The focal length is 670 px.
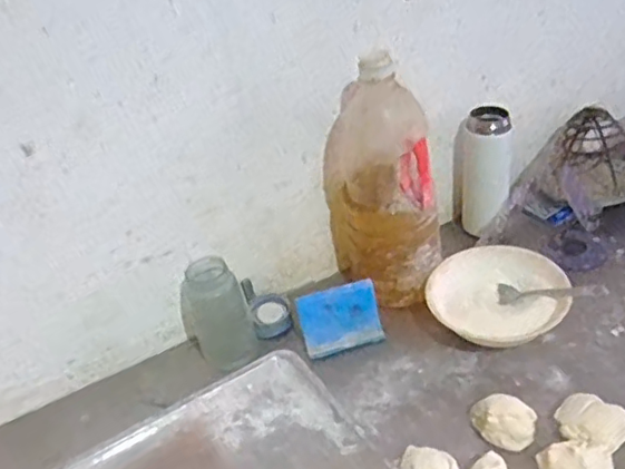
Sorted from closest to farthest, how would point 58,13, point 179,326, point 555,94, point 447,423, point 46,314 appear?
point 58,13, point 447,423, point 46,314, point 179,326, point 555,94

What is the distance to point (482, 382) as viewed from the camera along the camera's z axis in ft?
2.48

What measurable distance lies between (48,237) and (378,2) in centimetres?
45.6

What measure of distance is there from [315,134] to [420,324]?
0.27 meters

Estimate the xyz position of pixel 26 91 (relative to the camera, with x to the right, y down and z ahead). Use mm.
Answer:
(-270, -135, 664)

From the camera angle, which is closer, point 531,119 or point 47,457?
point 47,457

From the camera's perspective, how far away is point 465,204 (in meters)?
0.96

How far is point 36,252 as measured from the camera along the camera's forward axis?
2.484 feet

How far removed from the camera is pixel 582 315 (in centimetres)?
80.7

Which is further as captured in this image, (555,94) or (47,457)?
(555,94)

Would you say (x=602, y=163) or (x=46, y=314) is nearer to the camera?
(x=46, y=314)

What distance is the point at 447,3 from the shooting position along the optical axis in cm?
82.9

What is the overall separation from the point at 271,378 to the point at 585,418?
318 millimetres

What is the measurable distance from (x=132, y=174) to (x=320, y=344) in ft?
0.97

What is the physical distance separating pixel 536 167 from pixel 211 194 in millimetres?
520

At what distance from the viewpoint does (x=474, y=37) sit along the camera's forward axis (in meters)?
0.88

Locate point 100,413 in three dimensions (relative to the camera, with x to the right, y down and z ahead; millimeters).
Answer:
(-247, 210, 805)

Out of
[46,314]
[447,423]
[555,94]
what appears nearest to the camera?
[447,423]

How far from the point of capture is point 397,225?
2.639ft

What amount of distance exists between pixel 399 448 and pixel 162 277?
35.1 centimetres

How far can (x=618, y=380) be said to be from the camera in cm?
73.3

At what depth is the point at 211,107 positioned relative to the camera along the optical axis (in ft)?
2.48

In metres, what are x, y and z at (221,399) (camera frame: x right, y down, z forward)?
(-0.087, 0.159, 0.654)
